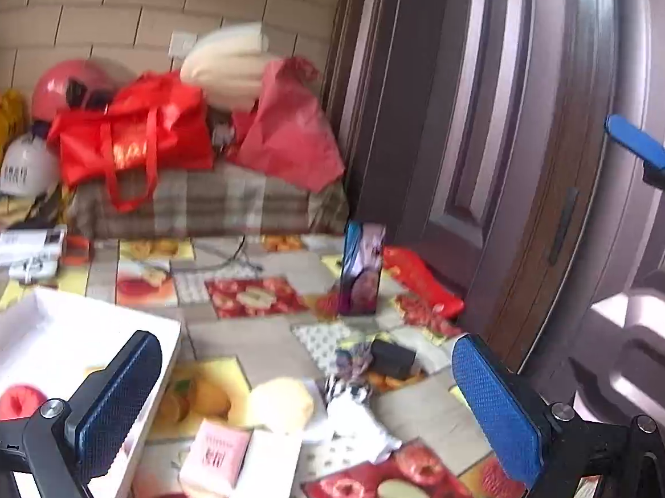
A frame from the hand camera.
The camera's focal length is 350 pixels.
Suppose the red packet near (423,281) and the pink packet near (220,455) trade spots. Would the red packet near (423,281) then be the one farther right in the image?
No.
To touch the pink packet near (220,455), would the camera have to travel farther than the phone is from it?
No.
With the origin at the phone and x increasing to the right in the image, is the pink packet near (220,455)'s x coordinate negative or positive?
Negative.
